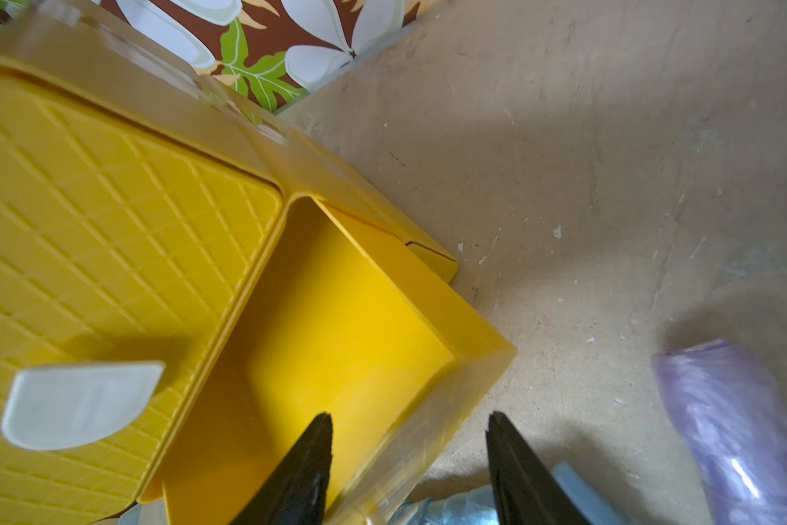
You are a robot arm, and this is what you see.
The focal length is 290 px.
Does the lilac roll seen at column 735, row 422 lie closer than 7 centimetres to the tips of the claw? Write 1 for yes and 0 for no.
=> 0
